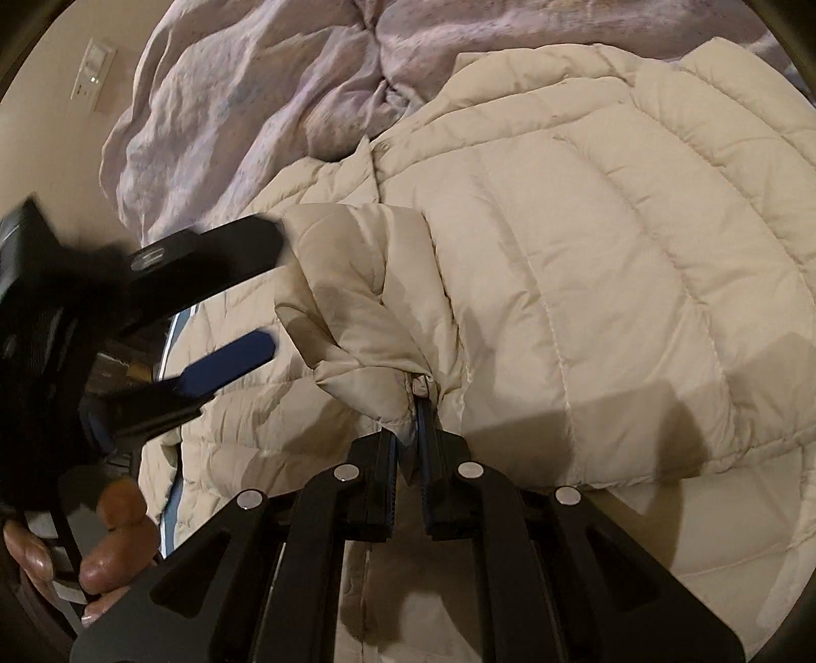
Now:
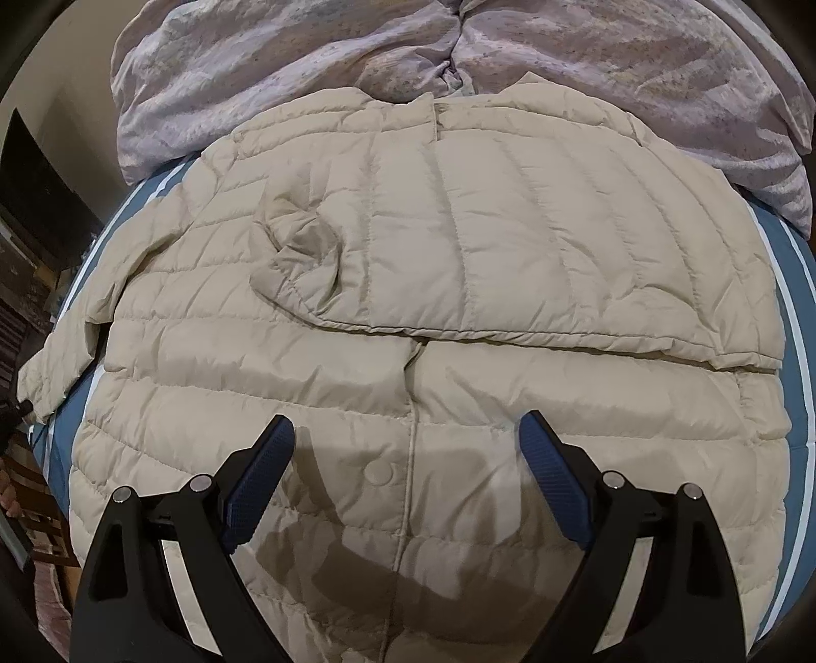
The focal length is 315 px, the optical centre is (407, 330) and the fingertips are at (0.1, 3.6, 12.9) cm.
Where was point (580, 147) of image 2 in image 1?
[548, 124]
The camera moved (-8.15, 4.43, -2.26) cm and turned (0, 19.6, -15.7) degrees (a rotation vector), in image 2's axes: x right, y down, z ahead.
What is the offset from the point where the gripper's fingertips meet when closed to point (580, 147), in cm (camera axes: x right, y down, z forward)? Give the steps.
Same point in image 1: (548, 124)
Lens distortion: too large to triangulate
Depth by eye ~ 17.4 cm
Right of the camera ~ 12.6 cm
Down from the camera ~ -13.3 cm
Offset = (right, down, depth) - fingertips = (12.6, -13.3, 17.4) - (0.1, 3.6, 12.9) = (12.5, -16.9, 4.5) cm
Between the fingers? no
